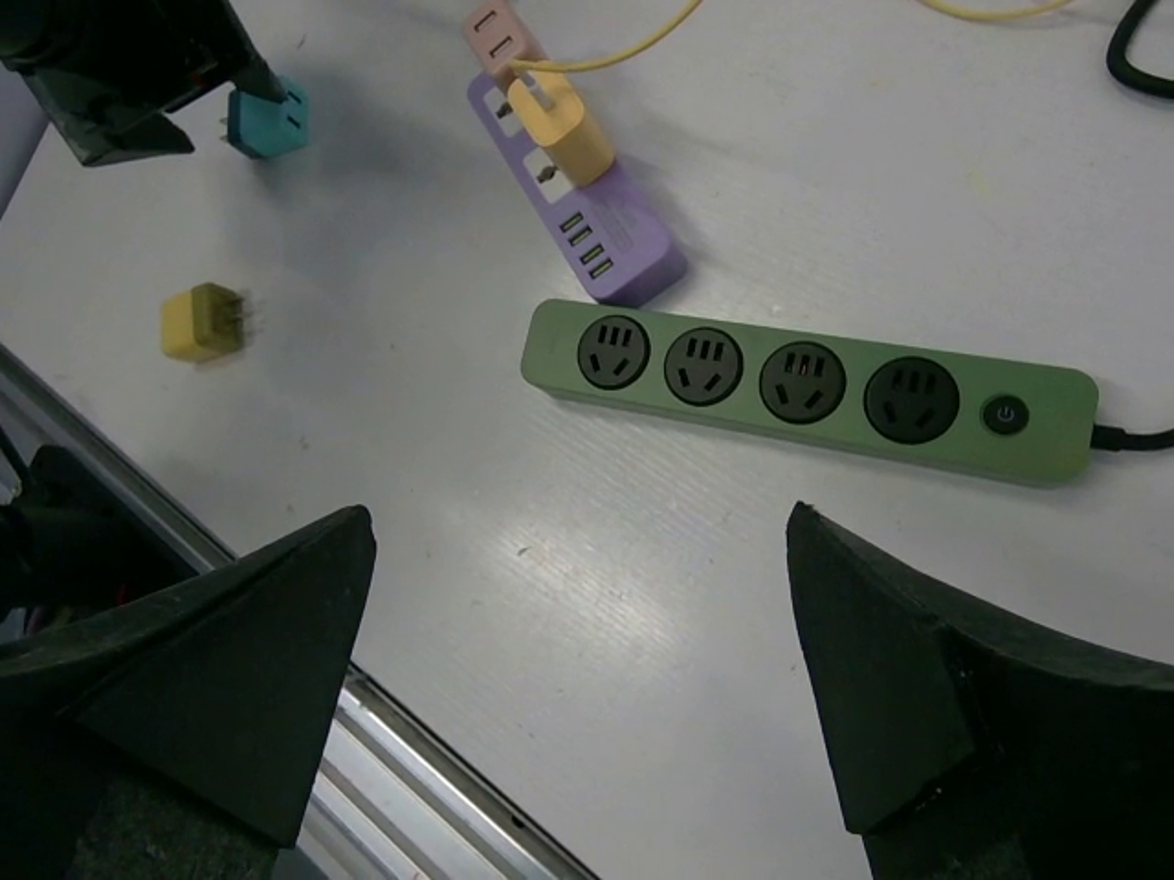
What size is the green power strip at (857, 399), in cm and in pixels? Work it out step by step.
Actual size ≈ 24.6 cm
Edge pixels: (526, 353), (1091, 432)
Size in the image = √((1091 - 526)² + (432 - 353)²) = 570 px
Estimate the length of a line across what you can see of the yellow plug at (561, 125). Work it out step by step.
Actual size ≈ 2.5 cm
Edge pixels: (538, 142), (585, 110)
Size in the image = √((585 - 538)² + (142 - 110)²) = 57 px
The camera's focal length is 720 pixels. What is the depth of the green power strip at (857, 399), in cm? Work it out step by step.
Depth = focal length · actual size / size in the image = 720 · 24.6 / 570 = 31.1 cm
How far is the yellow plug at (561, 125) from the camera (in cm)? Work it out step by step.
Depth = focal length · actual size / size in the image = 720 · 2.5 / 57 = 31.6 cm
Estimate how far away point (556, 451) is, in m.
0.38
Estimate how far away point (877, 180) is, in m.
0.34
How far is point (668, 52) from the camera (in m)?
0.39
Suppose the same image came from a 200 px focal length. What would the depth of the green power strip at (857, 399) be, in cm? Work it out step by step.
Depth = focal length · actual size / size in the image = 200 · 24.6 / 570 = 8.6 cm
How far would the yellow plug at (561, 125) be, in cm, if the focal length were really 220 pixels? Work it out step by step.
Depth = focal length · actual size / size in the image = 220 · 2.5 / 57 = 9.6 cm
